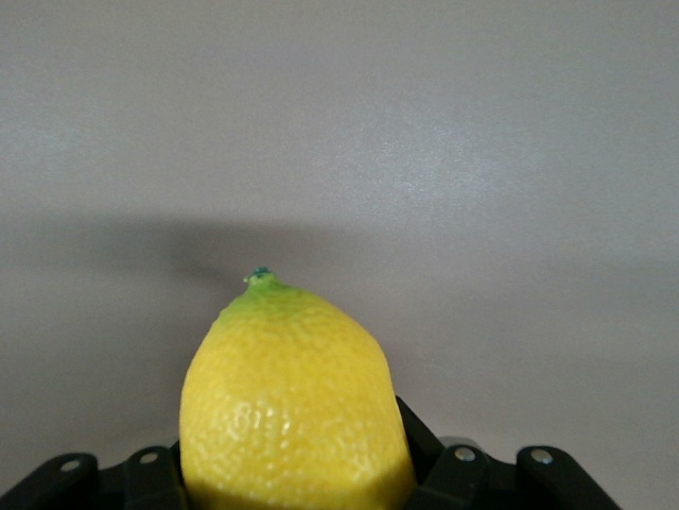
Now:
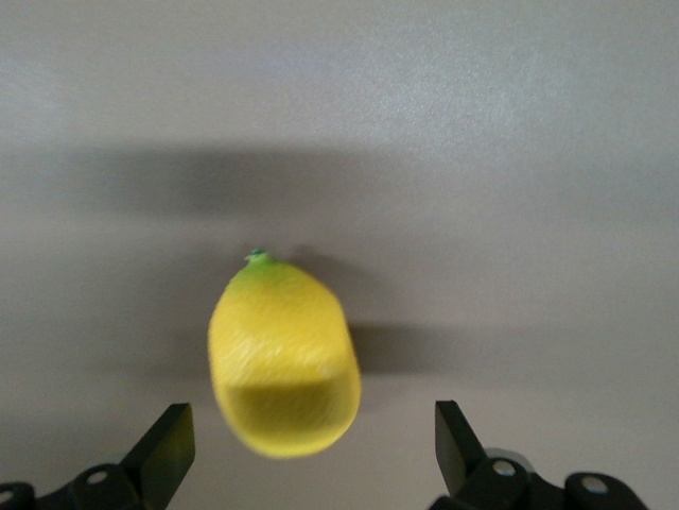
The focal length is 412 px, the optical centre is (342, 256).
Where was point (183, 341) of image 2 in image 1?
hidden
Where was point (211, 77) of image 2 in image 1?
[304, 104]
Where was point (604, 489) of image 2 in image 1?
on the gripper
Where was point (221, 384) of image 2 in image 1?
moved
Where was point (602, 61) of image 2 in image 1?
[600, 118]
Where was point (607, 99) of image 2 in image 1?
[605, 146]
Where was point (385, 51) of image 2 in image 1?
[441, 97]
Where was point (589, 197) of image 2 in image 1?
[593, 221]
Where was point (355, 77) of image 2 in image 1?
[417, 114]
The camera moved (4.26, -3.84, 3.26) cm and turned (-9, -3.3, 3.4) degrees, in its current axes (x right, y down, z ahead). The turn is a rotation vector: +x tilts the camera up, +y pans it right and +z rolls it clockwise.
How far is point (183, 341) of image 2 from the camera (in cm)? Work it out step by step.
Match in image 1: hidden, so can't triangulate
Estimated depth ~ 21.1 cm
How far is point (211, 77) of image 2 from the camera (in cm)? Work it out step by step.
Match in image 1: (304, 104)
Lens distortion: small
Without the rotation = (304, 104) rotated by (9, 3.3, -3.4) degrees = (314, 28)
Disparity in x = 314 - 211 = 103 px
Pixels from centre = 314 - 342 = -28 px
Depth = (focal length * move right - pixels from centre * move ahead) / disparity = (412 * 4.26 - (-28) * 3.26) / 103 = (1755.12 - (-91.28)) / 103 = 1846.4 / 103 = 17.9 cm
